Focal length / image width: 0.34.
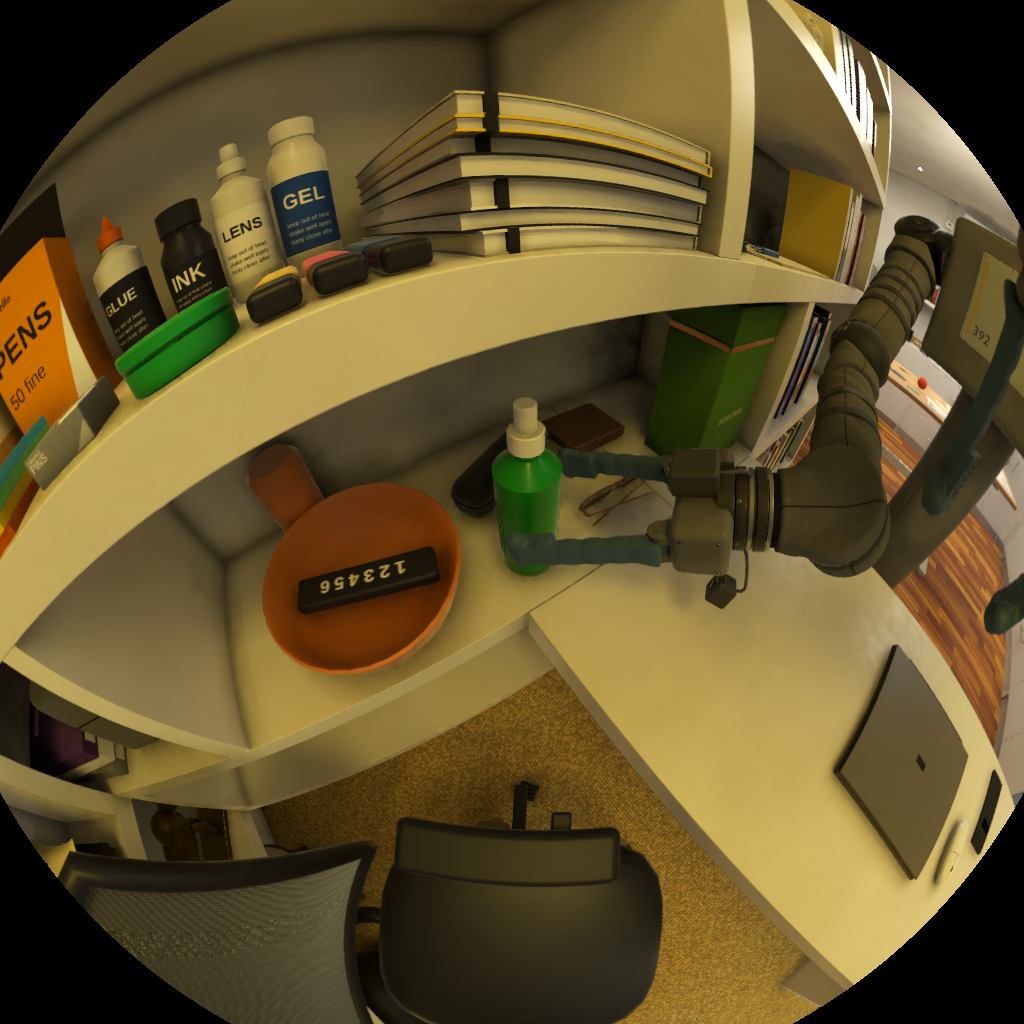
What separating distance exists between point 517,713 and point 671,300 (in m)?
1.03

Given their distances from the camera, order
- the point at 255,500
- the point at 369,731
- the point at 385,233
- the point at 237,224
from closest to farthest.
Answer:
the point at 237,224
the point at 385,233
the point at 255,500
the point at 369,731

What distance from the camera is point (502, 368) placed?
50.1 cm

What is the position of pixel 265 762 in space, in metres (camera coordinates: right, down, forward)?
(-0.520, 0.528, 0.477)

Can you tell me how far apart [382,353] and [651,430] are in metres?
0.47

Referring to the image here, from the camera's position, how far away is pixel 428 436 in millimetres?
511

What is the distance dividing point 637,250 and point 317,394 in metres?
0.17

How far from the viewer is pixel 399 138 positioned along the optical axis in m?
0.11

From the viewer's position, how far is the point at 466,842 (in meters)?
0.26

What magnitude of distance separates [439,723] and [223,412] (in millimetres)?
639

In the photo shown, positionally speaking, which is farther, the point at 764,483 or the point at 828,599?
the point at 828,599

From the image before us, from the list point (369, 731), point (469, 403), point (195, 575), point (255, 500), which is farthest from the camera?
point (369, 731)

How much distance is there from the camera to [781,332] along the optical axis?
14.31 inches

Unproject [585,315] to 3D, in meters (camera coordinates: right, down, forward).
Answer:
(0.037, -0.098, 0.155)

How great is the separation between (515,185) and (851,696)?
0.56m

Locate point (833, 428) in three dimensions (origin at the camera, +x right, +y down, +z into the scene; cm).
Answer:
(26.6, -6.9, 19.9)

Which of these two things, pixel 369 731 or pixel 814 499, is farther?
pixel 369 731

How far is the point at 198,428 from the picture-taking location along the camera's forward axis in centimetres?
8.9

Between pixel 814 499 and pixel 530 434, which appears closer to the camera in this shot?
pixel 814 499

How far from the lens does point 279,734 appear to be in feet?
0.88

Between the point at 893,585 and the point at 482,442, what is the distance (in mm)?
887

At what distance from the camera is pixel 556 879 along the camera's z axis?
22.1 centimetres

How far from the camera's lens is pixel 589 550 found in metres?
0.25
